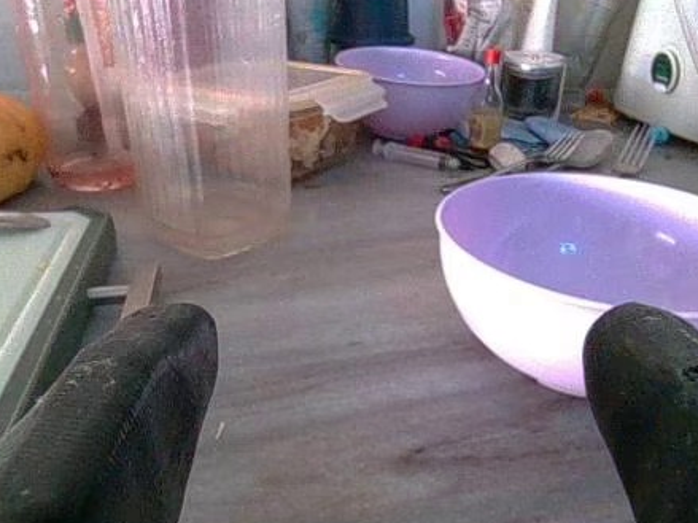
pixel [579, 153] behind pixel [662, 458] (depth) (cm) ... 48.3
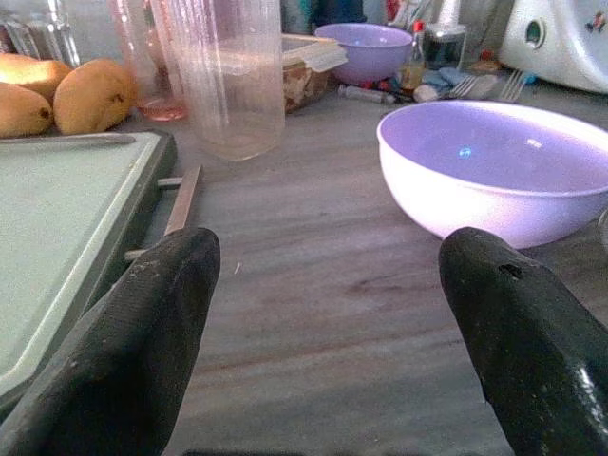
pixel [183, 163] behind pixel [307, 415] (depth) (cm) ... 19.4
